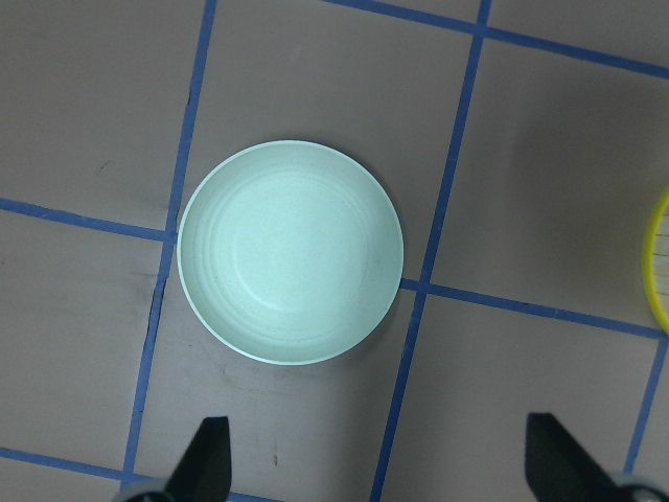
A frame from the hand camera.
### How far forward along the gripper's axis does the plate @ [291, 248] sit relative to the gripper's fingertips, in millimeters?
297 mm

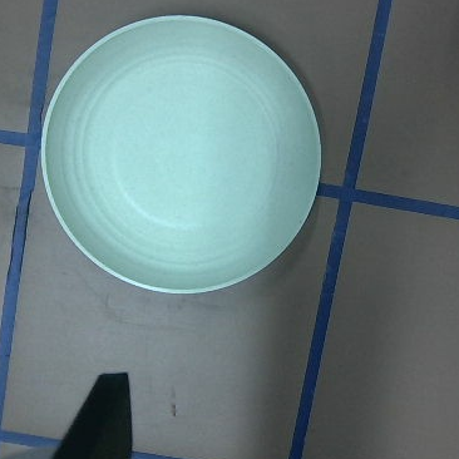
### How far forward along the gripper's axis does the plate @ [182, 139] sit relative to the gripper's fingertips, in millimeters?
286 mm

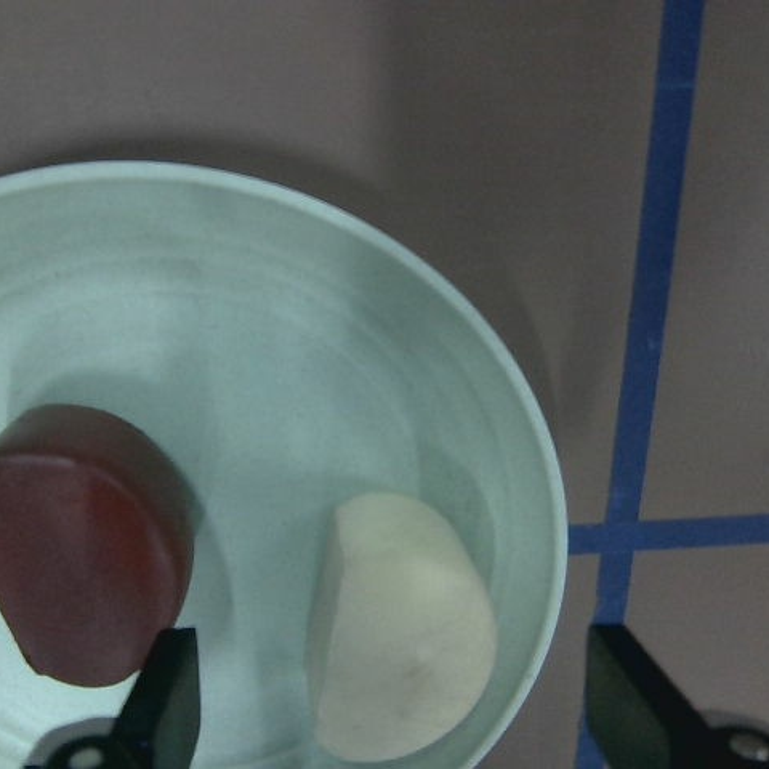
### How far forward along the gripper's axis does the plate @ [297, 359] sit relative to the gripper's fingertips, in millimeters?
31 mm

